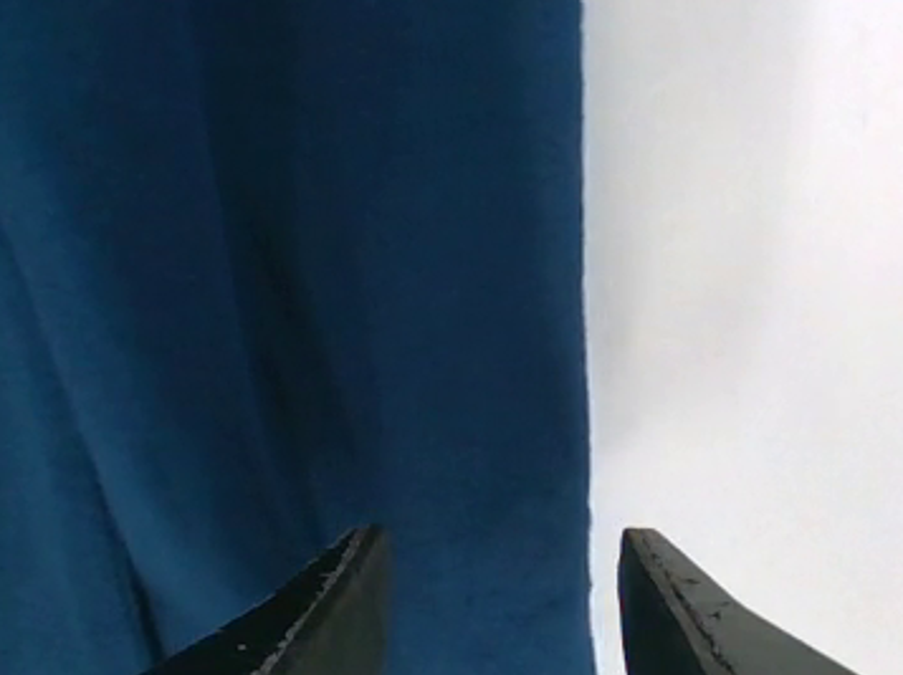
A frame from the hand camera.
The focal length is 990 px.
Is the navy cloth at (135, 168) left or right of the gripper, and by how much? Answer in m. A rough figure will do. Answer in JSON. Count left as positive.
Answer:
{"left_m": 0.05}
